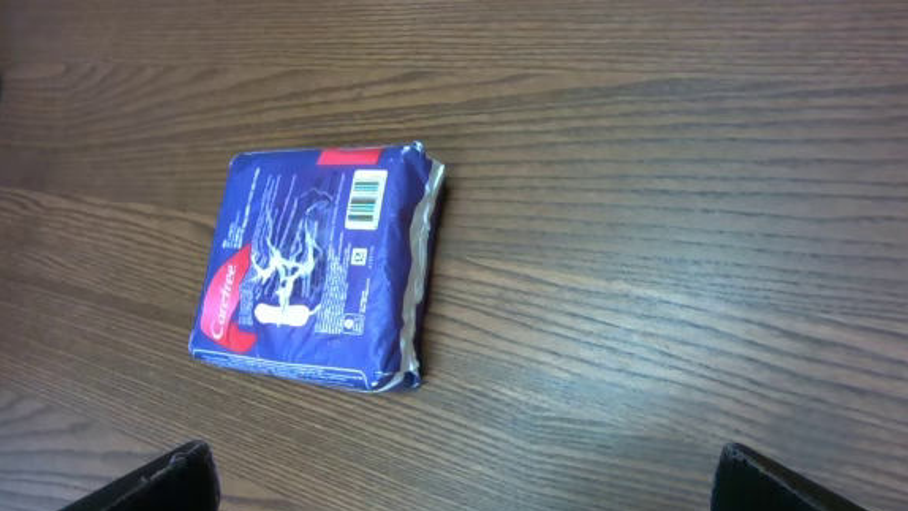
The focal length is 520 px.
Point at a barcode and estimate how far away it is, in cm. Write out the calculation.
Position in the image: (369, 179)
Endpoints: (360, 227), (371, 170)
Span in pixels = √((371 − 360)² + (227 − 170)²) = 58 px
True span ≈ 3.1 cm
Depth = focal length × true span / span in pixels = 520 × 3.1 / 58 = 27.8 cm
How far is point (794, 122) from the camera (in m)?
0.261
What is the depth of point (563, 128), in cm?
30.1
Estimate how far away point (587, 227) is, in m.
0.284
